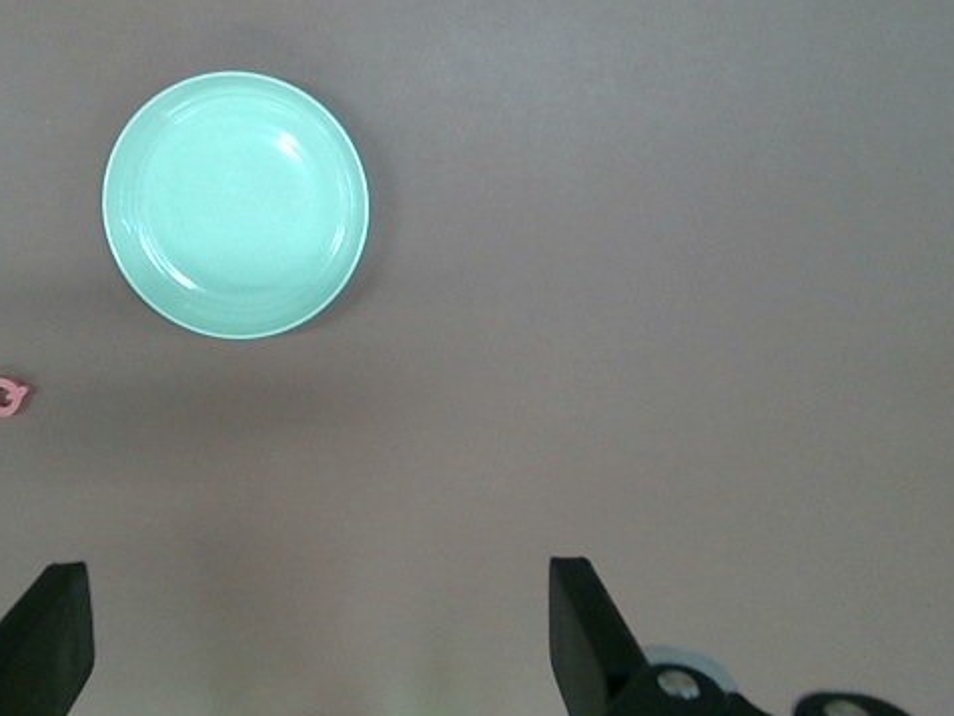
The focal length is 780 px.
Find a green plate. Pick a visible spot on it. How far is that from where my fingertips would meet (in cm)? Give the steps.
Where the fingertips would meet: at (320, 572), depth: about 16.4 cm
Green plate: at (235, 181), depth: about 59.4 cm
Ahead = object depth - fingertip depth = 59.4 - 16.4 = 43.0 cm
Right of the fingertips: about -9.3 cm
Down from the fingertips: about -14.3 cm
Total distance = sqrt(ahead^2 + right^2 + down^2) = sqrt(43.0^2 + (-9.3)^2 + (-14.3)^2) = 46.3 cm
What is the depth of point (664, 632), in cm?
65.8
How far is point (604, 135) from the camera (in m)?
0.589
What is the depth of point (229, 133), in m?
0.587
